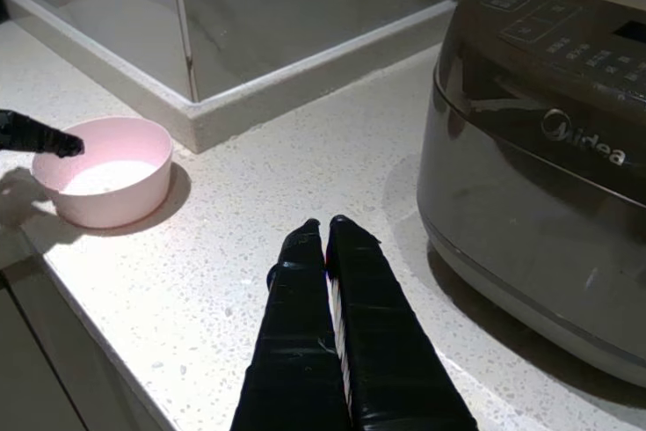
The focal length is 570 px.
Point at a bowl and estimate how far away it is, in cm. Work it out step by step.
Pixel: (133, 156)
Endpoints: (32, 172), (170, 172)
Size in the image = 170 - 32 = 138 px
Actual size ~ 12.0 cm
Distance from the camera = focal length * actual size / size in the image = 570 * 12.0 / 138 = 49.6 cm
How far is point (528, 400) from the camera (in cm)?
35.1
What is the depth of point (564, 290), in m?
0.304
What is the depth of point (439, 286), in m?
0.420
